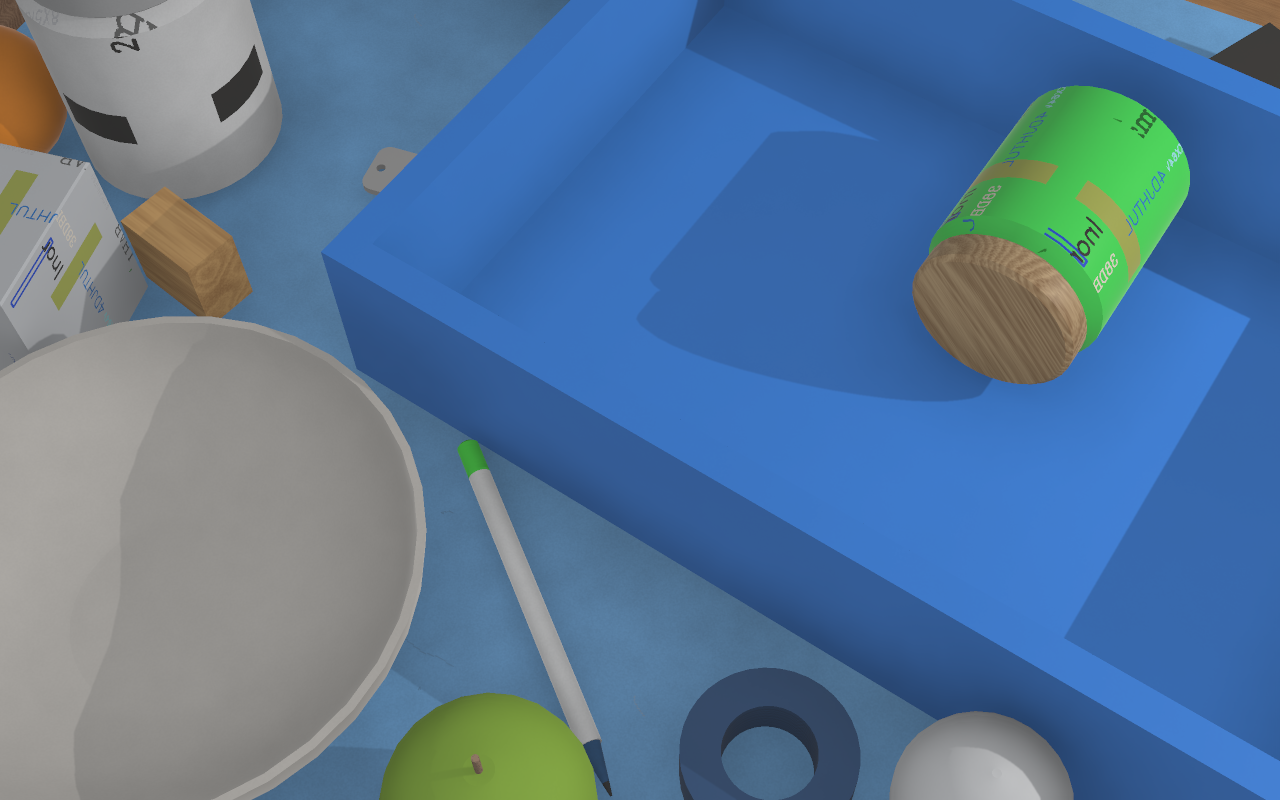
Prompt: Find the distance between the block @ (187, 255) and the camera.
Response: Approximately 603 mm.

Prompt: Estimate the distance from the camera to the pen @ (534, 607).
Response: Around 552 mm.

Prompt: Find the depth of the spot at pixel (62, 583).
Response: Its depth is about 564 mm.

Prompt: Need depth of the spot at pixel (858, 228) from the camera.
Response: Looks like 647 mm.

